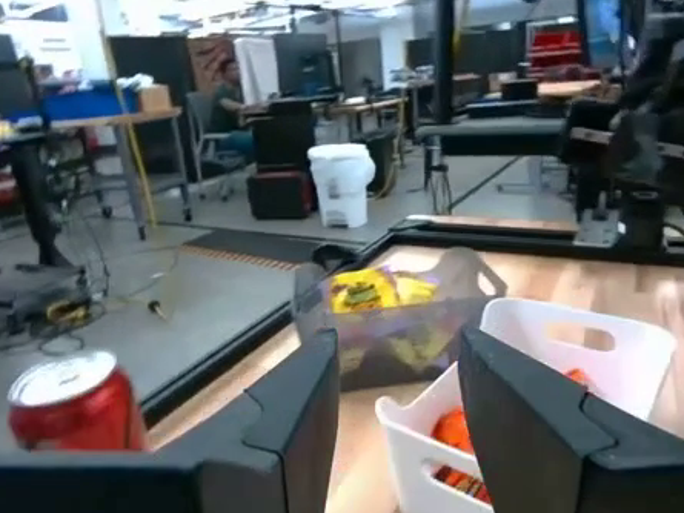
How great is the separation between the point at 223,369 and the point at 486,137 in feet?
2.714

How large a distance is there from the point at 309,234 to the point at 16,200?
2.582 meters

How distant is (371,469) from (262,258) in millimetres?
3217

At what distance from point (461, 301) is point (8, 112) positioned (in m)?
3.166

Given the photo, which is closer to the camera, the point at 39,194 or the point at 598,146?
the point at 598,146

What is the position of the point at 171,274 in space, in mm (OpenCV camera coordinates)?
(-1157, 121, 3407)

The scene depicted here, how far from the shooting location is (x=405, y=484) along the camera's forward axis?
0.294 m

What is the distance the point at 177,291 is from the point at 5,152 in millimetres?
1254

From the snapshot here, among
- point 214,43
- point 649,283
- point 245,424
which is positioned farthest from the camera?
point 214,43

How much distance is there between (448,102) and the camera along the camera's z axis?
3.816 feet

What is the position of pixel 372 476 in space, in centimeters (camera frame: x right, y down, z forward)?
(2.2, 15.8, 35.2)

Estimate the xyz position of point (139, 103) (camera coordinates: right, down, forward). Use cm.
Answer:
(-166.2, -125.3, 412.2)

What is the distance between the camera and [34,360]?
95.69 inches

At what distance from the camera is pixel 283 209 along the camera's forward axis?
4.288 meters

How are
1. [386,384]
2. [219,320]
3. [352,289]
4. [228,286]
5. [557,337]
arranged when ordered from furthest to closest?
[228,286]
[219,320]
[352,289]
[386,384]
[557,337]

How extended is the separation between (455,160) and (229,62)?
4.419 metres

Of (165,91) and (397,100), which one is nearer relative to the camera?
(165,91)

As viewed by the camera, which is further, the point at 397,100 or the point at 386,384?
the point at 397,100

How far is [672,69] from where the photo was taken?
1.355 feet

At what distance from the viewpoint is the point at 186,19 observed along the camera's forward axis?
5175mm

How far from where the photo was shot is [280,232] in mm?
4052

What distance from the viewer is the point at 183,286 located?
3163mm

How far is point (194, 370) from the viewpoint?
0.488 meters
